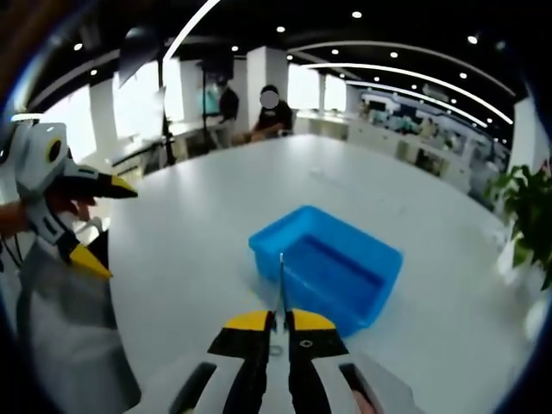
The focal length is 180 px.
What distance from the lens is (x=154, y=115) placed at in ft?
1.859

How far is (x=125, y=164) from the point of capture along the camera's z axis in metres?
2.440

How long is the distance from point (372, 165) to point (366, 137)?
6.246ft

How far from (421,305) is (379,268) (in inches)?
3.77

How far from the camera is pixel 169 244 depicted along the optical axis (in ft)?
0.928

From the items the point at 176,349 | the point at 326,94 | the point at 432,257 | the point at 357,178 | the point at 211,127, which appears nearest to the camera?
the point at 176,349

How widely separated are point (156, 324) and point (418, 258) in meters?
0.425

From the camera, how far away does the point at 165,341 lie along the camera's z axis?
14.8cm

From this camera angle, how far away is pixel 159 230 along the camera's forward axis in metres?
0.312

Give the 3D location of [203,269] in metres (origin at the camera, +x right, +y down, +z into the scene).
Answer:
(-0.109, 0.074, 0.245)

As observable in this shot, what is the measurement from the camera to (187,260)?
0.846ft

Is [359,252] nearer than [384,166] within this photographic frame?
Yes

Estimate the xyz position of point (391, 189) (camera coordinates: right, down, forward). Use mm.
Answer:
(345, -92, 477)

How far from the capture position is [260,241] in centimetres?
23.0

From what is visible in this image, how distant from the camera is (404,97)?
332.0 cm

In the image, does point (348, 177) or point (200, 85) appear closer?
point (348, 177)

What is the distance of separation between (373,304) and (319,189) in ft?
1.064

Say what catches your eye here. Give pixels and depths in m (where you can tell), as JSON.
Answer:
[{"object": "tweezers", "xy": [281, 285]}, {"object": "container", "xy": [328, 267], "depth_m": 0.249}]
